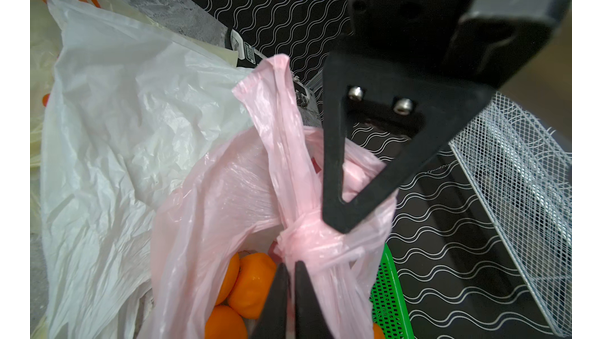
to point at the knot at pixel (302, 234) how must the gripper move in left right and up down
0.2 inches to the right, 0.5 inches up
